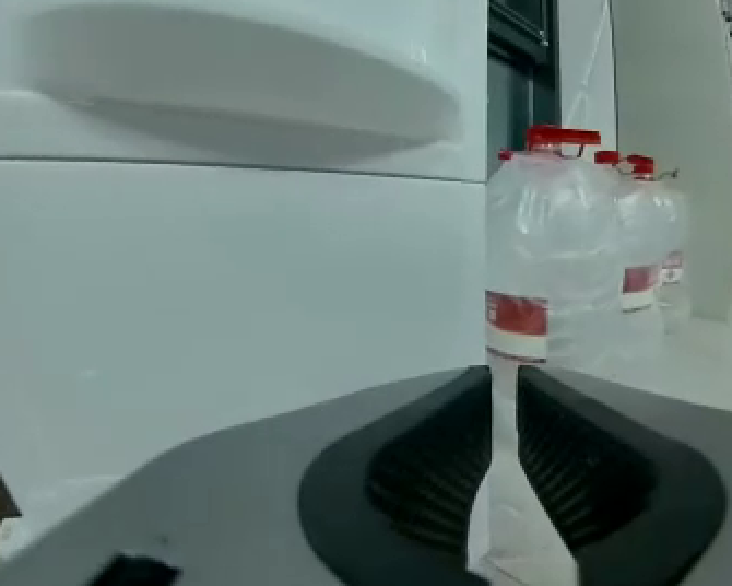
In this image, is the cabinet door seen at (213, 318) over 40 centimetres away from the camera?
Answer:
Nope
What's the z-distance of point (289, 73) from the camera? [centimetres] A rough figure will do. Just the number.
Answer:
12
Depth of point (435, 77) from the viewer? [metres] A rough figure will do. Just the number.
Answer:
0.15
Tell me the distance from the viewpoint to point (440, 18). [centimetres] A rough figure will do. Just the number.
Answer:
18
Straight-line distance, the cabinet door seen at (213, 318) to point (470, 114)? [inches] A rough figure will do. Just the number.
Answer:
8
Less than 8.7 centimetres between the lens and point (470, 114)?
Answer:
Nope
